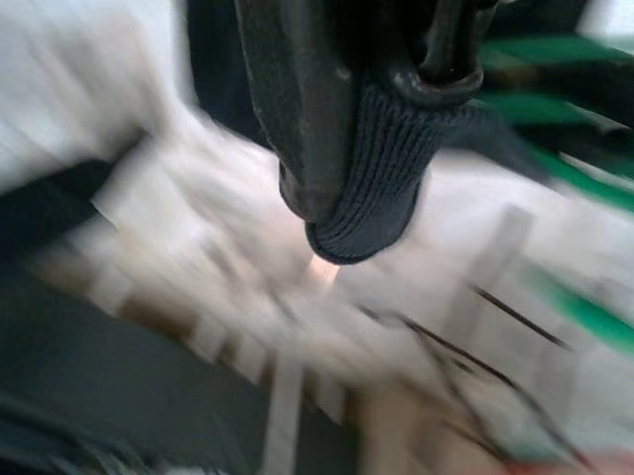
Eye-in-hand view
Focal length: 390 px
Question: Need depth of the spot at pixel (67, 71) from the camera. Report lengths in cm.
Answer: ~98.1 cm

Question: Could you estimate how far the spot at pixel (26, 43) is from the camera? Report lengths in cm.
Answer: ~95.7 cm

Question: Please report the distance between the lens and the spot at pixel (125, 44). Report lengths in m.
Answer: ~0.921 m

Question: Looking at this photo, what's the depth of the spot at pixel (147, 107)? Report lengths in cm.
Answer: ~100.2 cm

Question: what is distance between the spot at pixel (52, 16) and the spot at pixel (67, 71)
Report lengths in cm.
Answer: ~11.9 cm

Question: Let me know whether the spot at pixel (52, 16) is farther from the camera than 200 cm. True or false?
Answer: False

